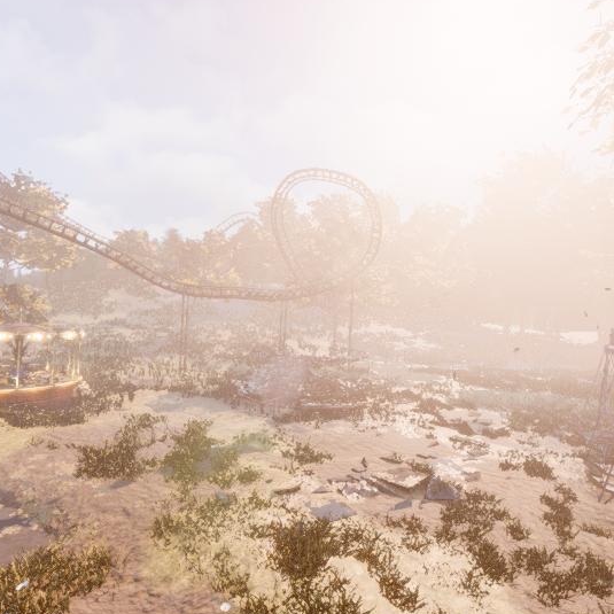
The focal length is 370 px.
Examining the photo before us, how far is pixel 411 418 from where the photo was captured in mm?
25789

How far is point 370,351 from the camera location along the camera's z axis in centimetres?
5707

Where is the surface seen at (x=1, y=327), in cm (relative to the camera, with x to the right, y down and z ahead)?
(-2121, 150, 2643)

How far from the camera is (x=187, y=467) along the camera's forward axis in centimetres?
1599

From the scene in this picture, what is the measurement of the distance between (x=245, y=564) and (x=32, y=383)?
25220 millimetres

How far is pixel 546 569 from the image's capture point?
33.0 ft

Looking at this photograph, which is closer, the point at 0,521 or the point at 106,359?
the point at 0,521

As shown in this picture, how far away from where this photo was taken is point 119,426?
22152mm

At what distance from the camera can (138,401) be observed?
28.4m

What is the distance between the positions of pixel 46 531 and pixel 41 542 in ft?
1.96

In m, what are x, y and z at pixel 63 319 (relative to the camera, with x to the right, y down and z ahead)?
(-37.18, 2.06, 57.80)

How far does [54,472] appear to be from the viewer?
1565cm

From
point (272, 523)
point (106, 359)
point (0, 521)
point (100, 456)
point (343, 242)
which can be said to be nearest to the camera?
point (272, 523)

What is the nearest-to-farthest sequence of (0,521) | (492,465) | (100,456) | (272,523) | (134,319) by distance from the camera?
(272,523), (0,521), (100,456), (492,465), (134,319)

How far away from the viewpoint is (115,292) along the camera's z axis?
7527 cm

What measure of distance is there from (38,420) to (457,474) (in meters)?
23.1

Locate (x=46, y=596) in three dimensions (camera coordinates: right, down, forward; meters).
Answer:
(-5.89, 6.58, 8.41)

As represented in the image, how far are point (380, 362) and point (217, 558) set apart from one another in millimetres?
44780

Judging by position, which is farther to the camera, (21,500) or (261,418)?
(261,418)

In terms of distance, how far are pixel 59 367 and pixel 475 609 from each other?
3948 centimetres

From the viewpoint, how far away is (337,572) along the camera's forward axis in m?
9.65

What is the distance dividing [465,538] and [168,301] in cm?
7224

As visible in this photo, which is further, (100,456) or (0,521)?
(100,456)
